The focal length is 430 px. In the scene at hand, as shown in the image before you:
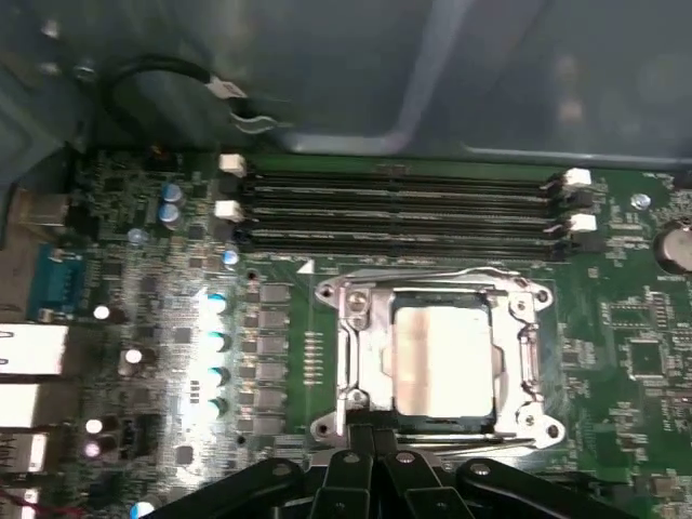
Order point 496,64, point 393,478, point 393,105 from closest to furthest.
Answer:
point 393,478
point 496,64
point 393,105

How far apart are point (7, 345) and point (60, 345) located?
0.057ft

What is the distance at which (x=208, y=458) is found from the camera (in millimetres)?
168

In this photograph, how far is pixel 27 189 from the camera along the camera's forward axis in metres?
0.161

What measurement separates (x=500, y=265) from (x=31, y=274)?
7.58 inches

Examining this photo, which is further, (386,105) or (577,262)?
(577,262)

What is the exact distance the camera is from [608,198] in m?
0.202

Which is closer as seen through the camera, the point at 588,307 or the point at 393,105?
the point at 393,105

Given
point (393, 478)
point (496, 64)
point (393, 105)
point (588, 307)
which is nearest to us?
point (393, 478)

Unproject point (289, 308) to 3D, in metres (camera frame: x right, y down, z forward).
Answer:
(-0.024, 0.019, 0.181)

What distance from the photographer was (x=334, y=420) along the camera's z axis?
172 millimetres

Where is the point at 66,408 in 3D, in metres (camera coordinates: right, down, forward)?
(-0.106, 0.054, 0.160)

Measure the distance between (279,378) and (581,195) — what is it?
0.148 metres

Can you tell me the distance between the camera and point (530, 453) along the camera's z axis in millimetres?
174

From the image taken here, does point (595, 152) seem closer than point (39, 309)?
No

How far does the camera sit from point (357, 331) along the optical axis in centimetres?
17.7

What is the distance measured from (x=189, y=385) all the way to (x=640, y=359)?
0.635 ft

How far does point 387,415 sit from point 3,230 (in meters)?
0.157

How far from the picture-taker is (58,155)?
182mm

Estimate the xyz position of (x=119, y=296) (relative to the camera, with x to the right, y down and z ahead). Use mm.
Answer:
(-95, 14, 179)

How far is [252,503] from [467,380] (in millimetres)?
105

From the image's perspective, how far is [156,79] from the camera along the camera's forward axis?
0.484 ft

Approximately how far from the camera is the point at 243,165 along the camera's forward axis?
17.9cm
